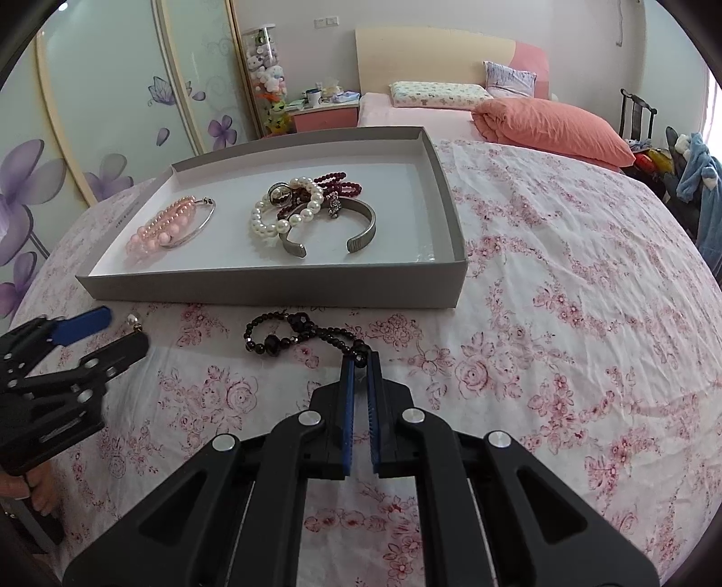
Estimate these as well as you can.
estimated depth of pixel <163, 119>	926mm
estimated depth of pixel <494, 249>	170mm
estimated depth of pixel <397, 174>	240mm
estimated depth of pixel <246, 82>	1578mm
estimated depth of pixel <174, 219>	207mm
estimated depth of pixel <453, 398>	114mm
